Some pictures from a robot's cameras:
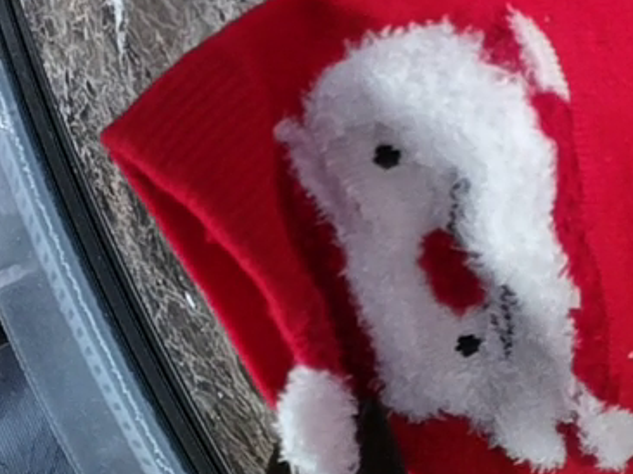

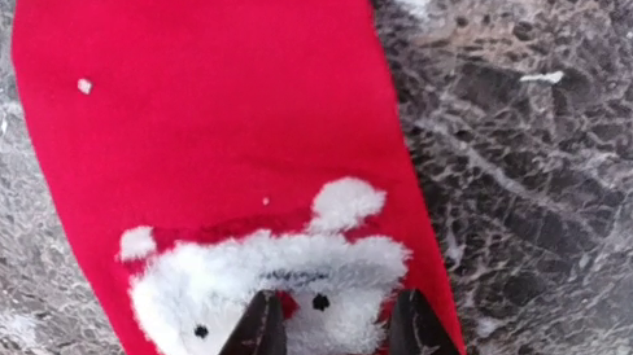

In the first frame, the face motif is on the right.
